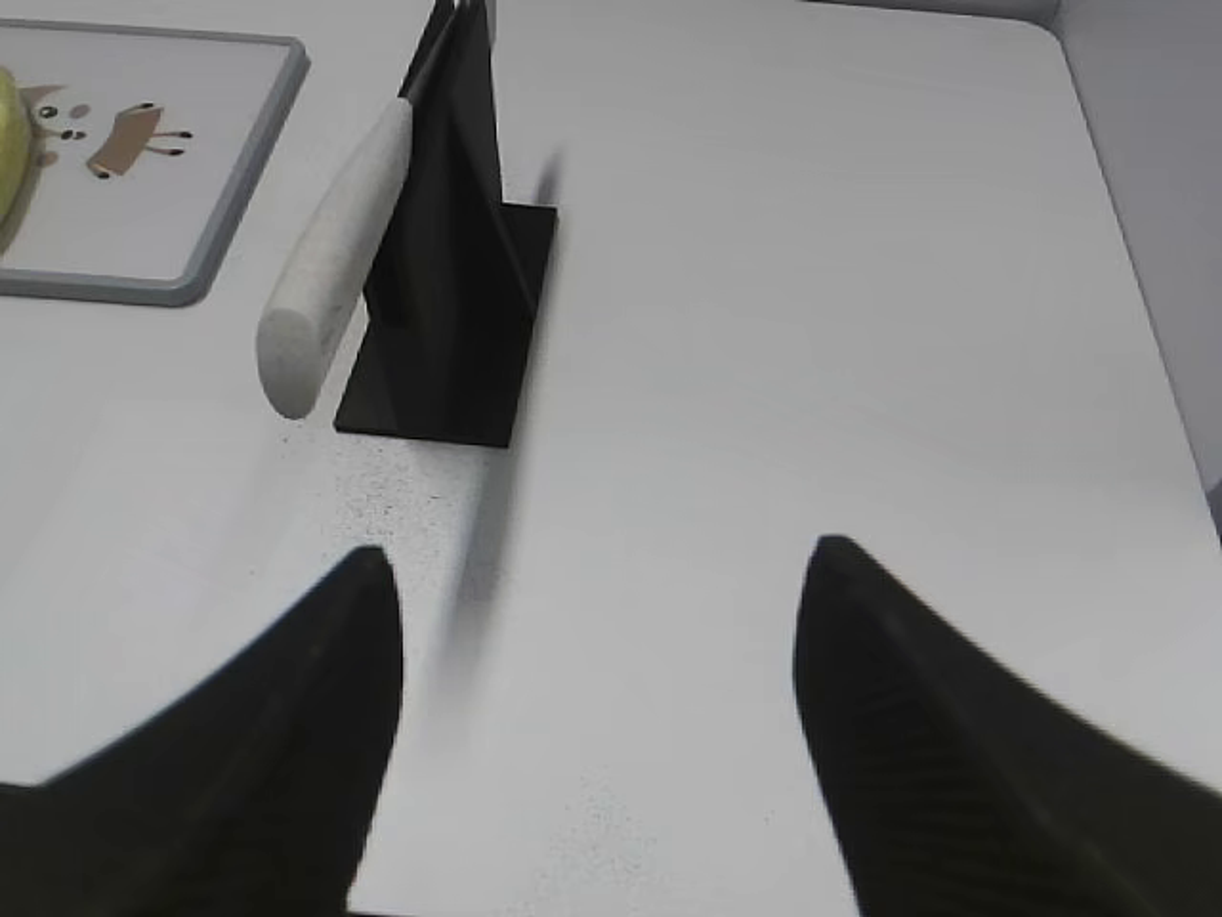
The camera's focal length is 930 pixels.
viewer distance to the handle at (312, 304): 0.262 metres
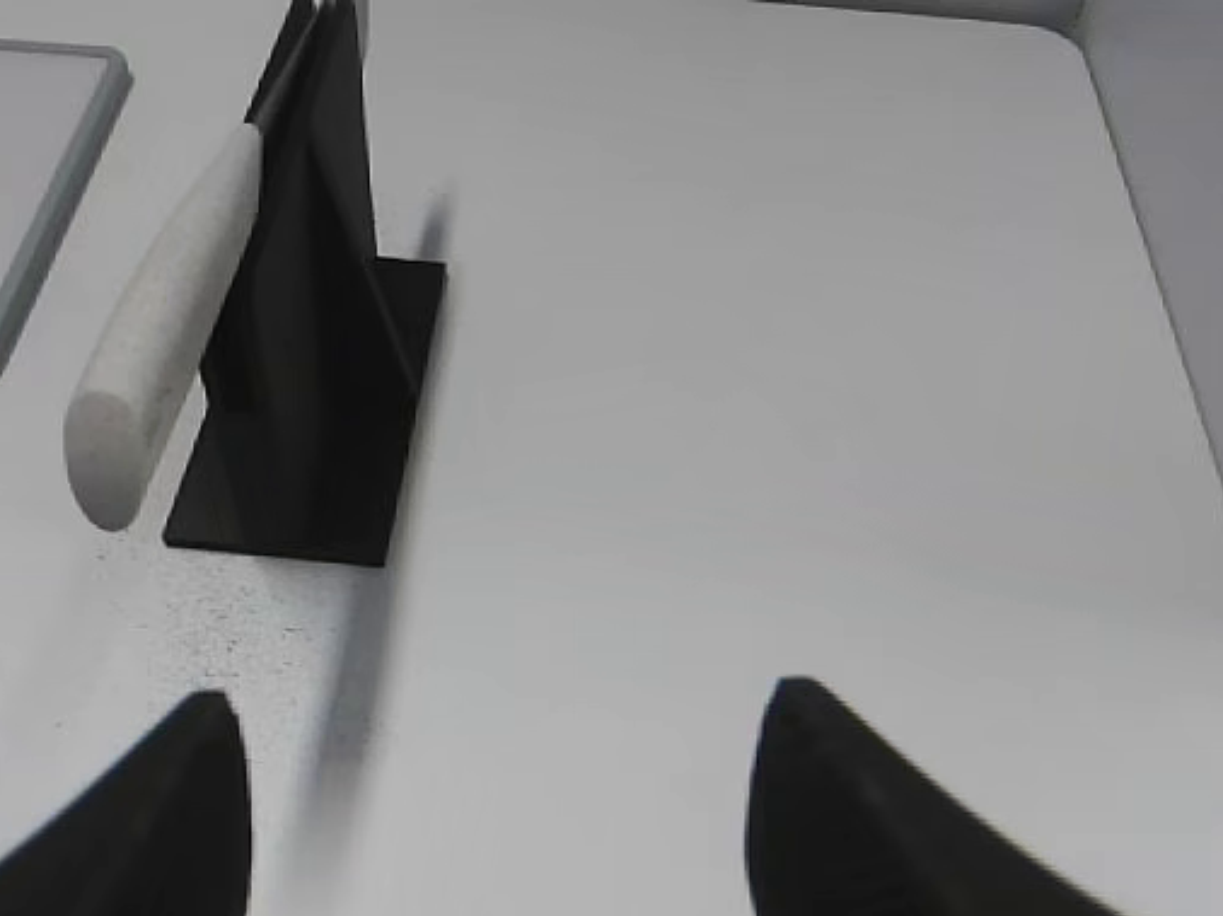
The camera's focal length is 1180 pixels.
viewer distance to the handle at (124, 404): 0.259 metres
